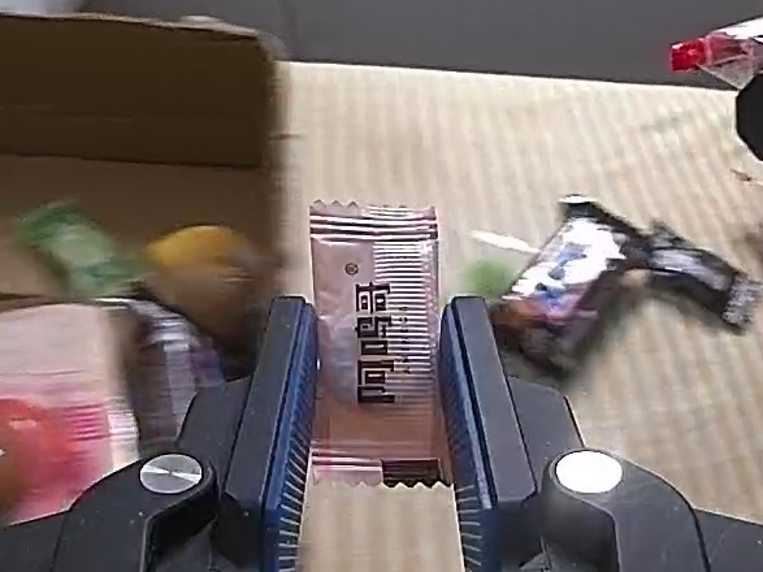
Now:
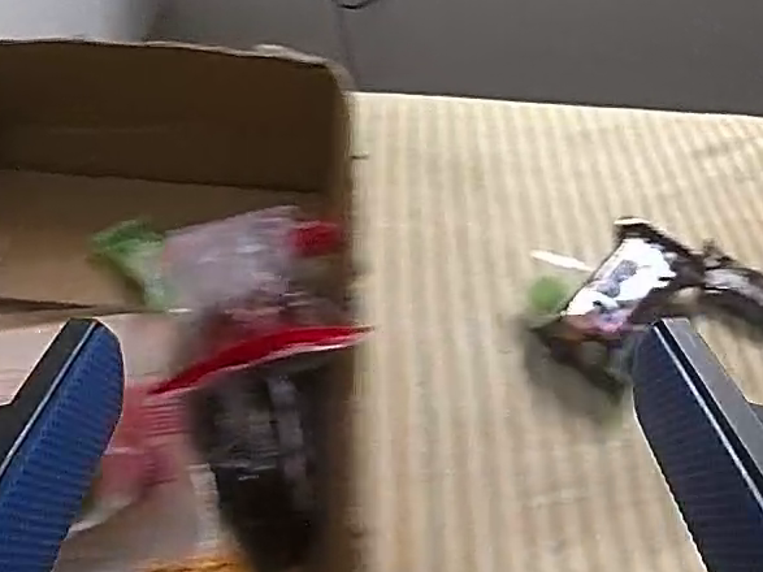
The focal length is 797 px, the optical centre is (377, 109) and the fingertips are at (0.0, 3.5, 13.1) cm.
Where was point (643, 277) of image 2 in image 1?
[591, 259]
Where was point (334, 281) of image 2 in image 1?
[265, 270]
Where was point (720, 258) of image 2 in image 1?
[671, 238]
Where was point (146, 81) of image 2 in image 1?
[72, 55]
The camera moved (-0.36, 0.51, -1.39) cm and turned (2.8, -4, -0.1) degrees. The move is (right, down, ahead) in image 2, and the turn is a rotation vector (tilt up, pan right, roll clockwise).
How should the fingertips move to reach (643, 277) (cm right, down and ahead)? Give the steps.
Same point in image 1: (591, 259)
Lens distortion: too large to triangulate
Estimated depth ~ 28.0 cm
Right of the camera ~ 9.9 cm
Down from the camera ~ 6.3 cm
From the fingertips = (right, down, depth) - fingertips = (9.9, 6.3, 28.0) - (0.0, 3.5, 13.1) = (9.9, 2.8, 14.9) cm
Would the fingertips close on that exact spot? no
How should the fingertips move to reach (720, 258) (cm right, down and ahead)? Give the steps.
Same point in image 1: (671, 238)
Lens distortion: too large to triangulate
Estimated depth ~ 30.6 cm
Right of the camera ~ 14.3 cm
Down from the camera ~ 6.2 cm
From the fingertips = (right, down, depth) - fingertips = (14.3, 6.2, 30.6) - (0.0, 3.5, 13.1) = (14.3, 2.7, 17.5) cm
Would the fingertips close on that exact spot? no
